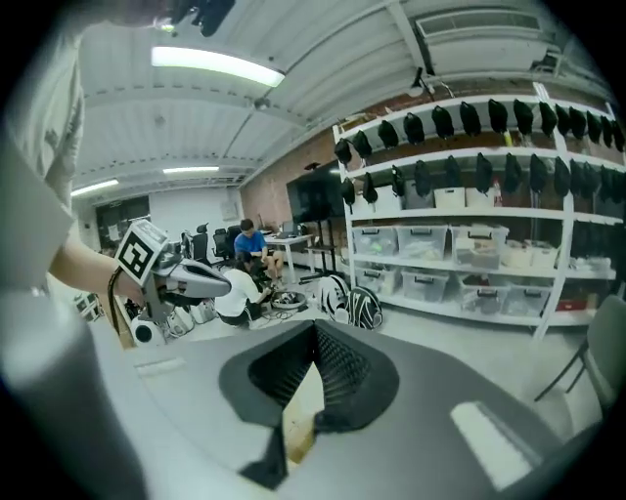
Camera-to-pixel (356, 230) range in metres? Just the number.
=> 1.44
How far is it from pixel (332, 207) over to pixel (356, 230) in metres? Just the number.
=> 0.55
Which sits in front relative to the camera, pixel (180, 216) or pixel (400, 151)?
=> pixel (400, 151)
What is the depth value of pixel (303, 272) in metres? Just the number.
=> 2.88
